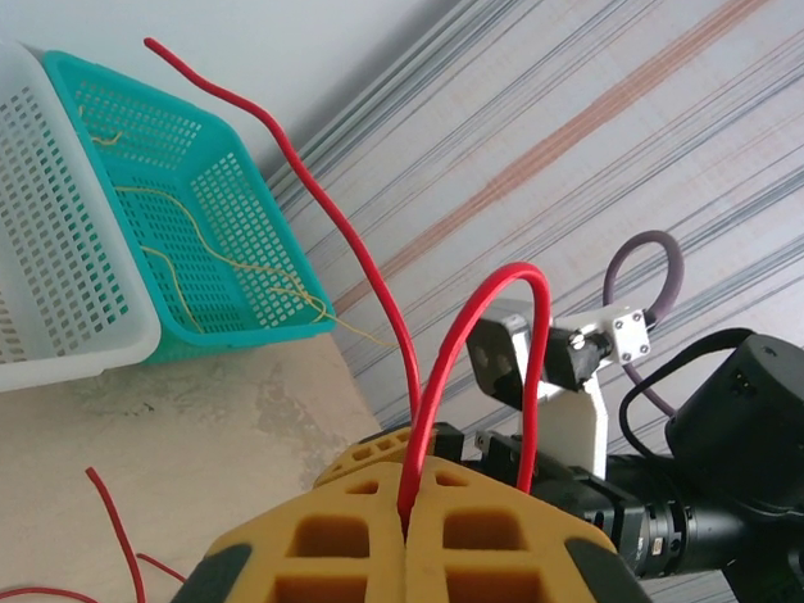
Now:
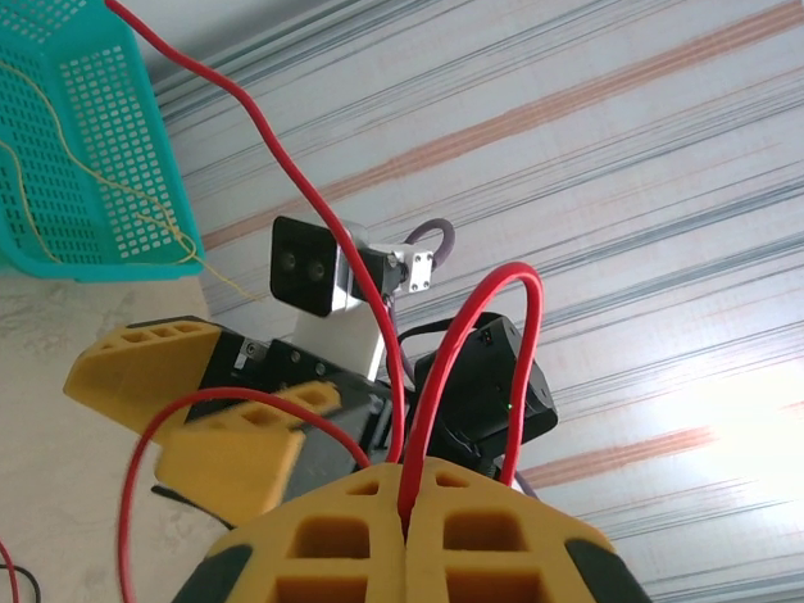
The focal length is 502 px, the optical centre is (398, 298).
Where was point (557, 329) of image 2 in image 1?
[719, 307]
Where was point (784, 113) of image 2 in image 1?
out of view
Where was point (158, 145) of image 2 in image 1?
[277, 225]
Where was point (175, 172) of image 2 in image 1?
[295, 246]
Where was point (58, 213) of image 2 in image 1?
[207, 302]
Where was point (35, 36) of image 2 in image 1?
[169, 165]
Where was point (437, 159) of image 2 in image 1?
[535, 169]
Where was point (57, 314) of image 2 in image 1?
[220, 389]
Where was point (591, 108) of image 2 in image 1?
[687, 66]
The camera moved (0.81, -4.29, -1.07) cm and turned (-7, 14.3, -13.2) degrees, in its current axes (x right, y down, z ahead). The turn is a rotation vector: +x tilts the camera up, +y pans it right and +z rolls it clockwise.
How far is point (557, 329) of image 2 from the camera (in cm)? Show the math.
In image 1: (719, 307)
Lens distortion: small
Corrected for the turn = (719, 307) rotated by (7, -14.3, 13.2) degrees = (562, 300)
Shift in y = 300 − 329 = -29 px
Pixels from centre = 300 − 298 = 2 px
Depth = (focal length × move down − pixels from centre × move ahead) / shift = (502 × (-4.29) − 2 × (-1.07)) / (-29) = (-2153.58 − (-2.14)) / (-29) = -2151.44 / (-29) = 74.2 cm
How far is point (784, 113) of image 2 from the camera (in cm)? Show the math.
In image 1: out of view, so can't triangulate
Depth by eye ≈ 67.9 cm
